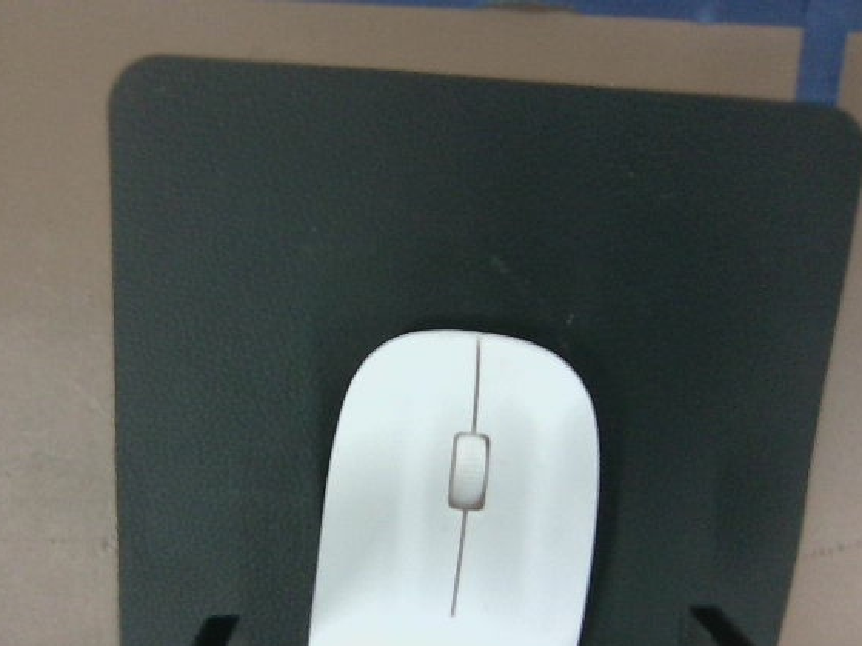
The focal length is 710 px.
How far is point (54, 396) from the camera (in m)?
0.161
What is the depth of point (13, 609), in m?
0.171
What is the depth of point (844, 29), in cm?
15.4
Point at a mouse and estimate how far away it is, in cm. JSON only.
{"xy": [457, 529], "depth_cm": 14.8}
